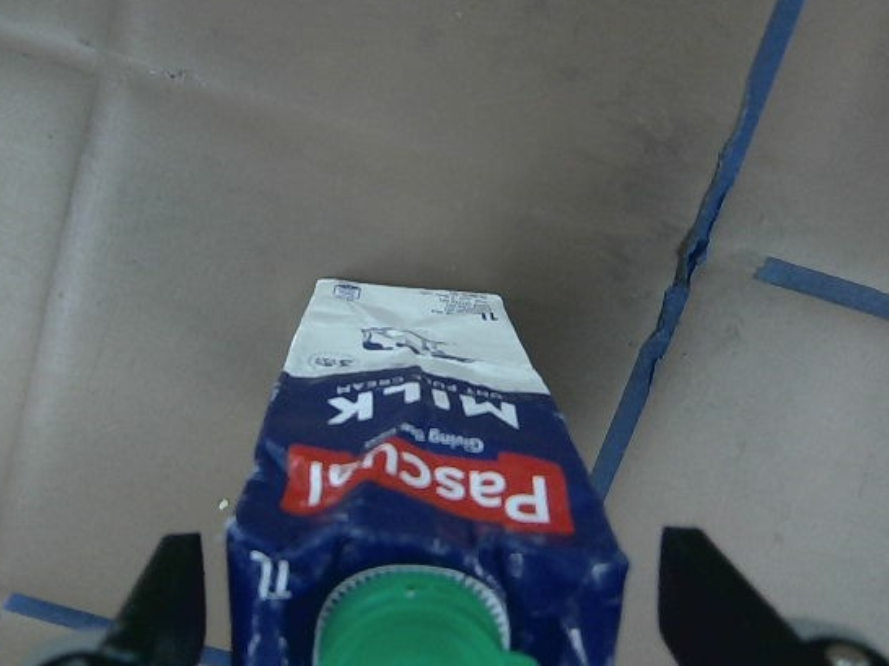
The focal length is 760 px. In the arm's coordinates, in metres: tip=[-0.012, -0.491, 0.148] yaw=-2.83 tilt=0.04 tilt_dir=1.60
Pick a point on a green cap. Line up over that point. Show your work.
Green cap: at (409, 617)
Going straight down, the gripper lands at: (404, 361)
Gap right in the picture ≈ -0.005 m
Gap up in the picture ≈ 0.010 m (measured in the arm's xy plane; from this camera angle, the point appears below the landing spot)
Picture right, in the arm's axes = (cos(yaw), sin(yaw)) = (cos(-2.83), sin(-2.83)) = (-0.952, -0.307)
Picture up, in the arm's axes = (-sin(yaw), cos(yaw)) = (0.307, -0.952)
Move = gap right × picture right + gap up × picture up = -0.005 × (-0.952, -0.307) + 0.010 × (0.307, -0.952) = (0.008, -0.008) m
Goal = tip + move = (-0.012, -0.491) + (0.008, -0.008) = (-0.004, -0.499) m
Distance to move = √(0.008² + (-0.008)²) = 0.011 m
Already lined up (within 0.02 m)? 0.011 < 0.02, so yes
